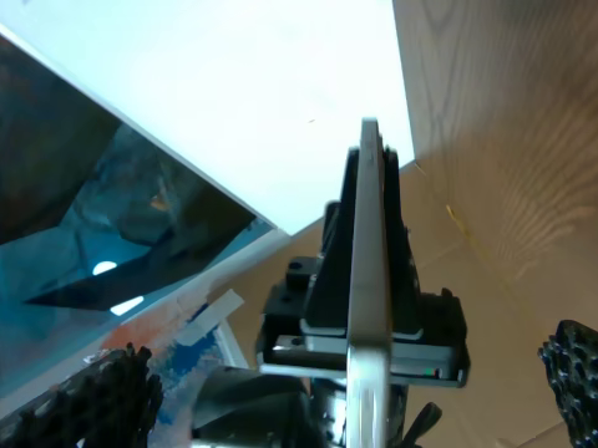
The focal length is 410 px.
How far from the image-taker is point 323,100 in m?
0.594

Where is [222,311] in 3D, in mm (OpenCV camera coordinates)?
(-162, 189, 885)

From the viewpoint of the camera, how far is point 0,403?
37.13 inches

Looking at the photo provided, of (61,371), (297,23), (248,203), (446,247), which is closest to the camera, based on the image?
(297,23)

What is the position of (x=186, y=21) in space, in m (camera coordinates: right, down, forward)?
(-0.113, -0.205, 0.417)

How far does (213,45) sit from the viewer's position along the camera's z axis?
45.1cm

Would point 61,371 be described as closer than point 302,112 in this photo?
No

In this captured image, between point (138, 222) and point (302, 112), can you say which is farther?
point (138, 222)

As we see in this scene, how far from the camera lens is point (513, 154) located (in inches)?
16.58

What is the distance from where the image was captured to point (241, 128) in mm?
588

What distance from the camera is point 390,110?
688 millimetres

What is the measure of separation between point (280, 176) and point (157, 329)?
461 millimetres

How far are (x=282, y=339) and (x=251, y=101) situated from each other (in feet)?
1.383

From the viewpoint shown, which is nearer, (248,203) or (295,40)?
(295,40)

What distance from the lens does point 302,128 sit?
0.634m

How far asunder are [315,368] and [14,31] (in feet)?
1.313

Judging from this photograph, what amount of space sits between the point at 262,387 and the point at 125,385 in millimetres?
171

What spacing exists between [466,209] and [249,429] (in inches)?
24.79

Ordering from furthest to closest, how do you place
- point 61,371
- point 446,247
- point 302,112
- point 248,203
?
point 61,371 → point 446,247 → point 248,203 → point 302,112

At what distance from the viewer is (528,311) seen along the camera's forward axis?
0.739 m

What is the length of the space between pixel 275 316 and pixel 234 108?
40.9cm

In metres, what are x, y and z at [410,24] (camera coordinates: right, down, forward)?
(0.135, -0.242, 0.476)

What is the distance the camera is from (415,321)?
6.35 inches
